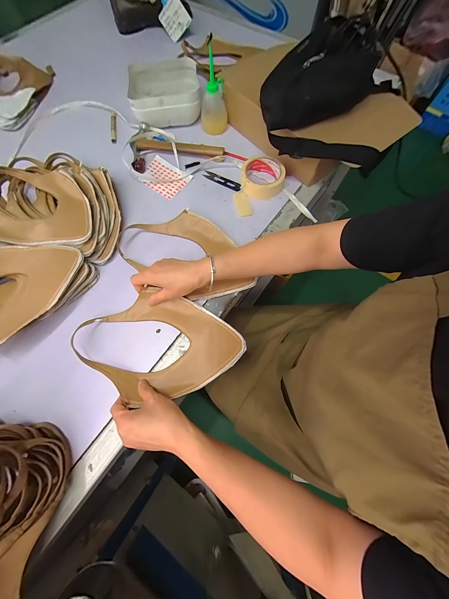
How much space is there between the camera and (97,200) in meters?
0.445

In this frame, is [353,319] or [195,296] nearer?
[353,319]

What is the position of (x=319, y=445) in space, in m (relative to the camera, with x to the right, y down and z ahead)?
(0.136, 0.210, 0.299)

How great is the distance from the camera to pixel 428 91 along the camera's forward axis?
4.566ft

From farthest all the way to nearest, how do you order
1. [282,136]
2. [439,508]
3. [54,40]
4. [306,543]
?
[54,40] → [282,136] → [306,543] → [439,508]

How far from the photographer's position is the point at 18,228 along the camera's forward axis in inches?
16.01

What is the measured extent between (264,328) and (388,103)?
56.9 cm

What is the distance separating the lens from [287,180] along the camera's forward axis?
0.495 m

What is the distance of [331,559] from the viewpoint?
213 mm

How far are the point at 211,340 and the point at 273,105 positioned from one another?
0.465 m

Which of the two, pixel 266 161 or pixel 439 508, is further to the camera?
pixel 266 161

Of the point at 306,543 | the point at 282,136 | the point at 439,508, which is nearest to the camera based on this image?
the point at 439,508

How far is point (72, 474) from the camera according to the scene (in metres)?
0.314

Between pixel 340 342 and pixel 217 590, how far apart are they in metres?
0.634

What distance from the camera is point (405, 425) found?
18.7 centimetres

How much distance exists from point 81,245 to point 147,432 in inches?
13.81

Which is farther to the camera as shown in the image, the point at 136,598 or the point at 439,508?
the point at 136,598

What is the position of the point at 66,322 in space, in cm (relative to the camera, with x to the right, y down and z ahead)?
(-30.7, 4.4, 40.4)

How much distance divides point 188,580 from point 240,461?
0.447m

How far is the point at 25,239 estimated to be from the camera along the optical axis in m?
0.396

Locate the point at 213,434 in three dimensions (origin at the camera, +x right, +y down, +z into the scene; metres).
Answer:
(-0.044, 0.558, 0.861)

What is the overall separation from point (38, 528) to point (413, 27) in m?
2.600

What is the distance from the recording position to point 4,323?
0.357 metres
